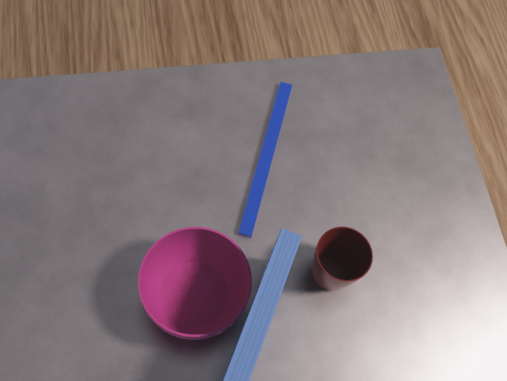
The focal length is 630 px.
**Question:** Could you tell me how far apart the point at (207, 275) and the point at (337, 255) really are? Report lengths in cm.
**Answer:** 14.0

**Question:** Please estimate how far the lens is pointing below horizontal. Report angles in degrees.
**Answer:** 65

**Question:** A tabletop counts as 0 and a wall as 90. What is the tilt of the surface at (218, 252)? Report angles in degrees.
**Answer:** 66

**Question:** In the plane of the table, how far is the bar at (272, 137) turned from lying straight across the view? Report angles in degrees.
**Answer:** 76

